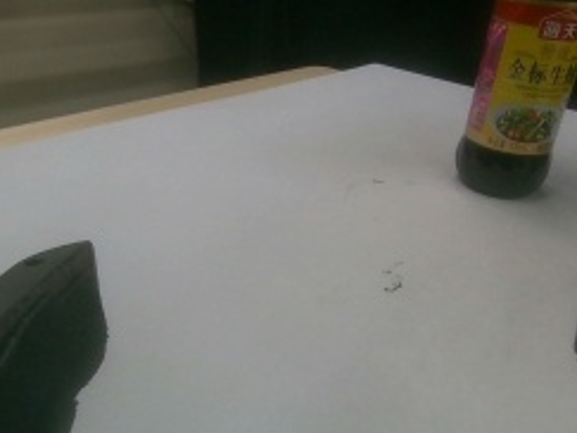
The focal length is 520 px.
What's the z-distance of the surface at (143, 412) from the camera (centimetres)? Approximately 18.7 cm.
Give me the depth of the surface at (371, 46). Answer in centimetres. Somewhere near 115.0 cm.
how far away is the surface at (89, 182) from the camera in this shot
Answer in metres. About 0.347 m from the camera.
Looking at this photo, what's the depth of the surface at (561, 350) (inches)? Around 9.1 in.
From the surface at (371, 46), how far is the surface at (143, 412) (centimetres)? Looks like 108.9 cm.
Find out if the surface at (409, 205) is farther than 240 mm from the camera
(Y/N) Y.
